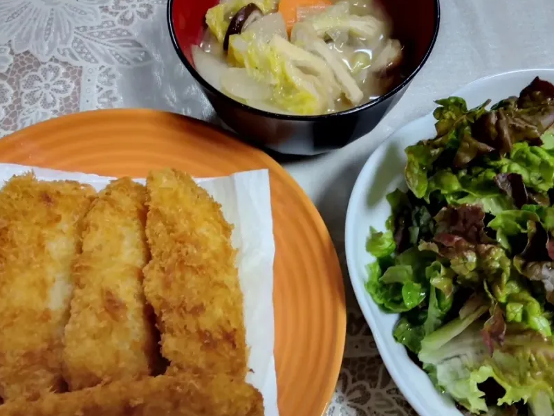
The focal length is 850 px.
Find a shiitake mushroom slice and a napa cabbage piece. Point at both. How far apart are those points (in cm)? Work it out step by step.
Shiitake mushroom slice: at (239, 22), depth ~ 38.7 cm
Napa cabbage piece: at (285, 74), depth ~ 37.6 cm
Offset across the image ~ 3.3 cm
Depth offset = 38.7 - 37.6 = 1.1 cm
Straight-line distance = sqrt(offset across the image**2 + depth offset**2) = sqrt(3.3**2 + 1.1**2) = 3.5 cm
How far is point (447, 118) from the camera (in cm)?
35.7
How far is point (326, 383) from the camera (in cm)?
33.7
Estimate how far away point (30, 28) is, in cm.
44.3
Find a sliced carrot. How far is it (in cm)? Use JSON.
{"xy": [299, 3], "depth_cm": 40.5}
